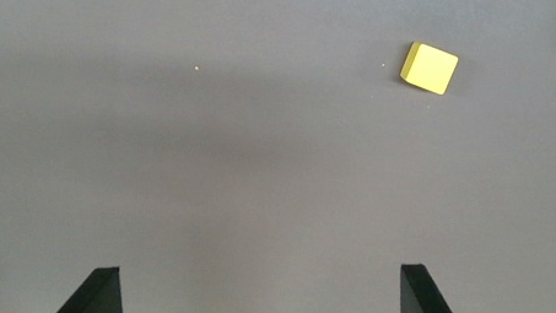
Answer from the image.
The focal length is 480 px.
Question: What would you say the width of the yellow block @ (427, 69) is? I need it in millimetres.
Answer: 57 millimetres

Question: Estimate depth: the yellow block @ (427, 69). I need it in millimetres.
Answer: 576 millimetres

